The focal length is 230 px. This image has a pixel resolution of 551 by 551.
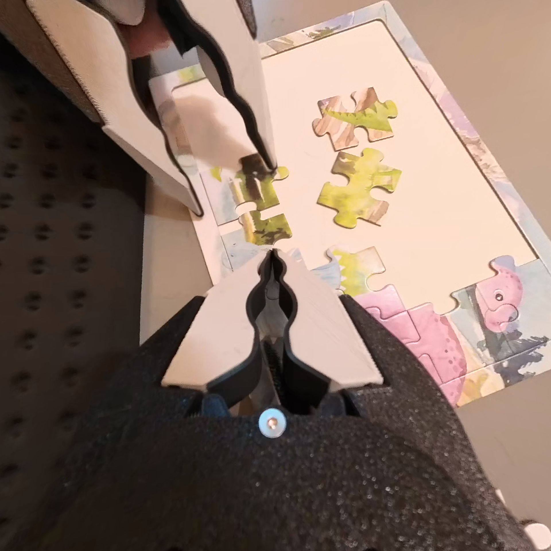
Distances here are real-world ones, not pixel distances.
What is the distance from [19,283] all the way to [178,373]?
141mm

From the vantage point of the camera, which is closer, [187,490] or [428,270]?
[187,490]

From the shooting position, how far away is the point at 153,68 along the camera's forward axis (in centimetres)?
19.5

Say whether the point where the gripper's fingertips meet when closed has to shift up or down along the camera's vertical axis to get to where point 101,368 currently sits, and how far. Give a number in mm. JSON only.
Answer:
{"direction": "down", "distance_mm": 67}

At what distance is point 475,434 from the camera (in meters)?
0.13

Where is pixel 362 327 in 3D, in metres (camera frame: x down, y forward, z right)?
(0.018, 0.081, 0.030)

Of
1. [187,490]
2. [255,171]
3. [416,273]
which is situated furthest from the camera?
[255,171]

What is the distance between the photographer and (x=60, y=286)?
135 millimetres

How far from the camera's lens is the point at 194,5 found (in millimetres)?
103

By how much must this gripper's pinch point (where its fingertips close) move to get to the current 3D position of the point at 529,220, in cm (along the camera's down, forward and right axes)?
(-2.1, 0.2, 17.0)

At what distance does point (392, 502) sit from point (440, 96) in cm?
24.8

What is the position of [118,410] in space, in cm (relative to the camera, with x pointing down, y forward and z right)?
(3.4, 5.8, -3.9)

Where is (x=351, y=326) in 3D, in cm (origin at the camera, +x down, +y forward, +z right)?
(1.8, 8.1, 2.7)

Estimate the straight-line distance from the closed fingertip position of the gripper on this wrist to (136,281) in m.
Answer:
0.09

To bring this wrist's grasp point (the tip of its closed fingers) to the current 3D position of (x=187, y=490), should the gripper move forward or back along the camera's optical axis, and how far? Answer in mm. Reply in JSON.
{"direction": "back", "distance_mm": 110}

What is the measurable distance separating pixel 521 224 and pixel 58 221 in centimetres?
29.9

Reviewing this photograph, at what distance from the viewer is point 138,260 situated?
15.7 cm

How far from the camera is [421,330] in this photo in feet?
0.47

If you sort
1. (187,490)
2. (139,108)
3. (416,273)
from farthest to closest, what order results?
1. (416,273)
2. (139,108)
3. (187,490)

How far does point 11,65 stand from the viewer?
16.7cm

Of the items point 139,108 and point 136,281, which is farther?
point 136,281

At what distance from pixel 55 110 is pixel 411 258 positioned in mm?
264

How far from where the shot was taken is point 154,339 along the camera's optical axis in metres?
0.08

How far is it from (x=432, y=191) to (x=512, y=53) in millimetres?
142

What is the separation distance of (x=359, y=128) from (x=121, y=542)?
22.6cm

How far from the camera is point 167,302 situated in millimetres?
153
